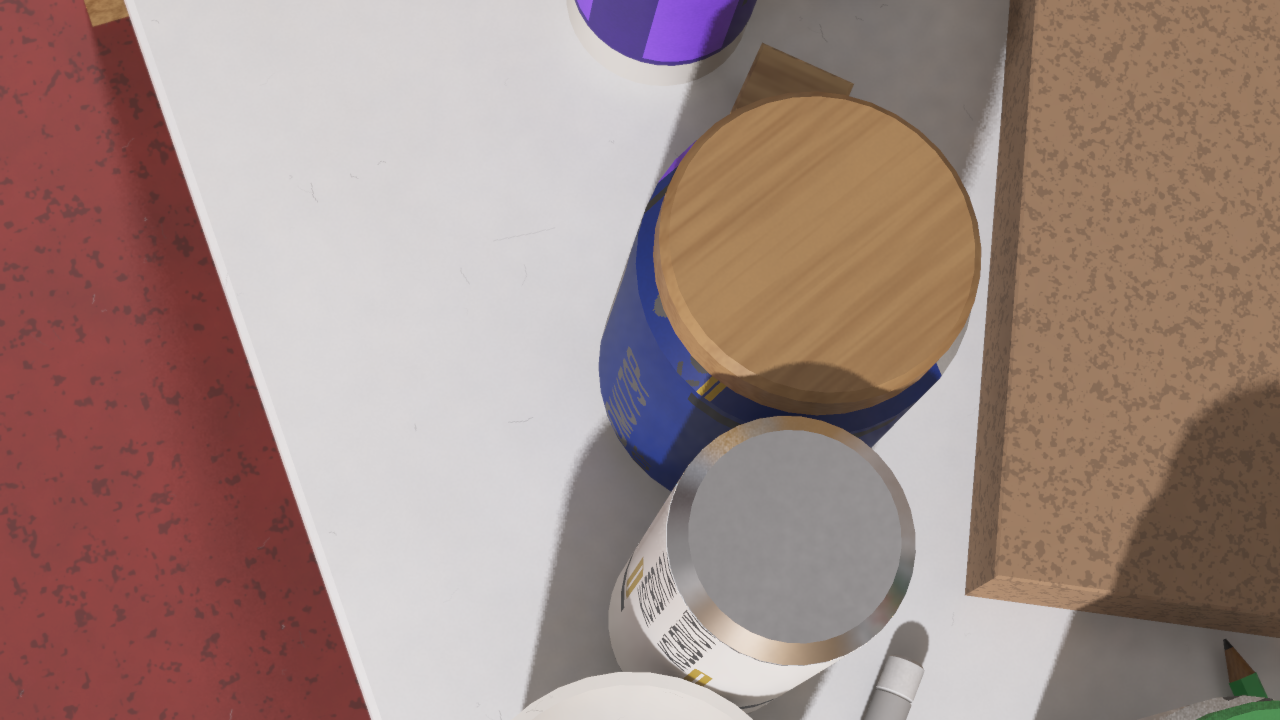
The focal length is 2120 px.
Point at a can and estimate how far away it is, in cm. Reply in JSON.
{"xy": [766, 562], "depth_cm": 43.9}
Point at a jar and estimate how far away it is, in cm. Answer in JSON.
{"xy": [789, 280], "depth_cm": 47.1}
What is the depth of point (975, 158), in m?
0.61
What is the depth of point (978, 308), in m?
0.60
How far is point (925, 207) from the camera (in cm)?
47.9
